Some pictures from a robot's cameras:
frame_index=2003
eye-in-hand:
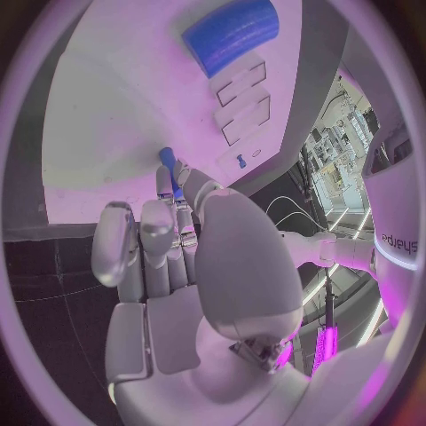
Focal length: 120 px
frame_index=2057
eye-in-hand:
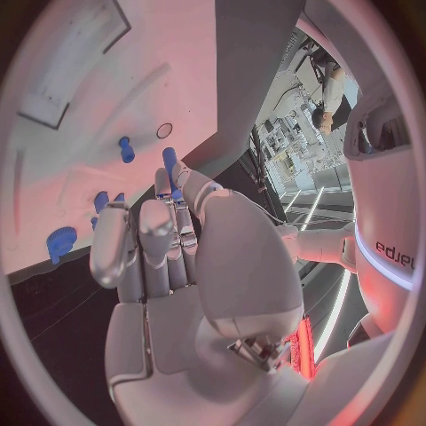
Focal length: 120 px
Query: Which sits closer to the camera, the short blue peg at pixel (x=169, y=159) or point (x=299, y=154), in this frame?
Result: short blue peg at pixel (x=169, y=159)
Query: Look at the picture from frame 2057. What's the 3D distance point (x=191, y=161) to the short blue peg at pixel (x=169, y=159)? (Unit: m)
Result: 0.153
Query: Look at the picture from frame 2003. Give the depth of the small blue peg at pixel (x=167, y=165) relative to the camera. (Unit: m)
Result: 0.121
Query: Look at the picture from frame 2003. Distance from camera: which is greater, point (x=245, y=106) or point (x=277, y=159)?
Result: point (x=277, y=159)
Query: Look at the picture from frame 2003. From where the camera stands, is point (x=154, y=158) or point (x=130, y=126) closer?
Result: point (x=130, y=126)
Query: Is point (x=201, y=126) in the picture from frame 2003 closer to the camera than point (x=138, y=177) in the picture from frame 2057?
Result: Yes.
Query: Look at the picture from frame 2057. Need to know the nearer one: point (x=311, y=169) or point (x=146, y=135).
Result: point (x=146, y=135)
